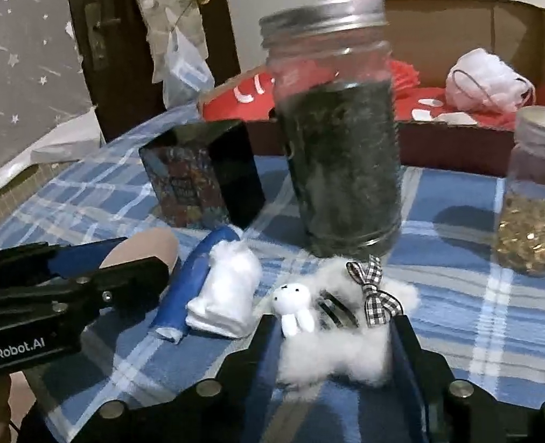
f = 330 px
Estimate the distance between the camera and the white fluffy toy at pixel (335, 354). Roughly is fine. About 111 millimeters.
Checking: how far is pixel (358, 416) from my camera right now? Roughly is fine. It's roughly 103 millimeters from the lens.
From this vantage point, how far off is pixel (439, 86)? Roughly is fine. Somewhere near 406 millimeters.
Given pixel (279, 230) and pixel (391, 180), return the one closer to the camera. Closer: pixel (391, 180)
